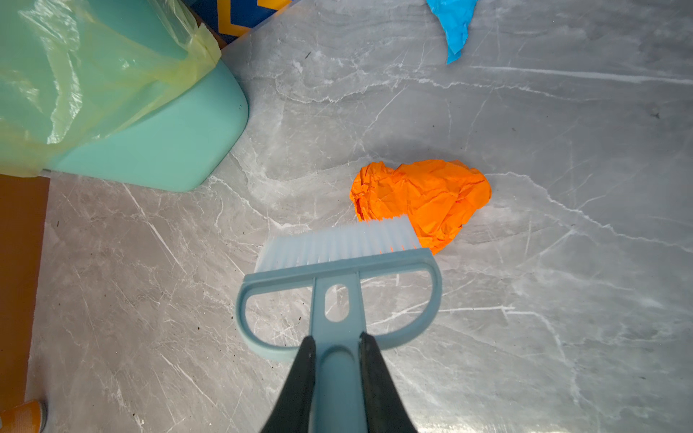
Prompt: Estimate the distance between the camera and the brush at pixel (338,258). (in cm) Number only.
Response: 12.6

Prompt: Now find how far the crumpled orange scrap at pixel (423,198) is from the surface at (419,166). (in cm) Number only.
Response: 2.8

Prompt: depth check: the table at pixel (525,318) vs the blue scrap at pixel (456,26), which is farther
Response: blue scrap

